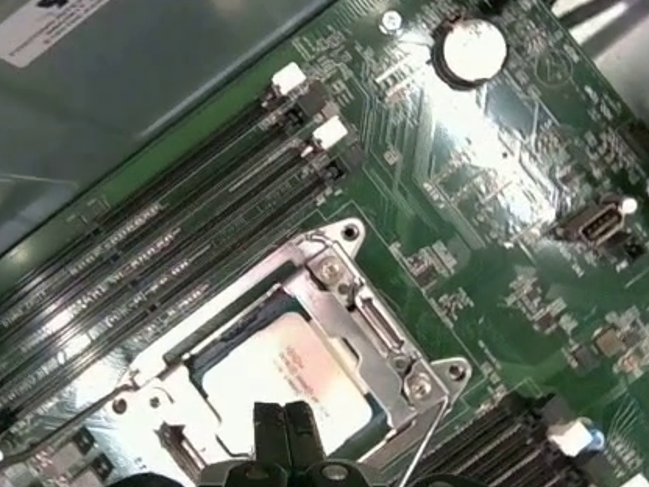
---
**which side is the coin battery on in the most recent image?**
right

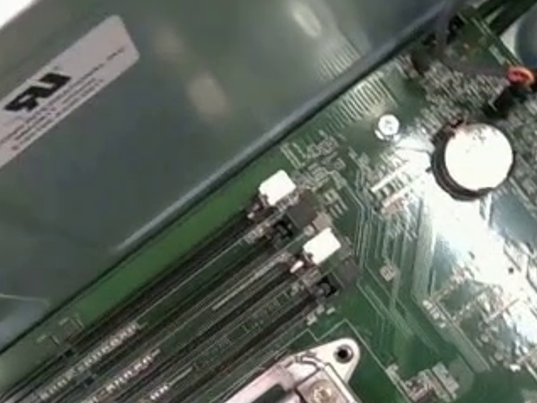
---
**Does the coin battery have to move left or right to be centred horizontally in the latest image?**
left

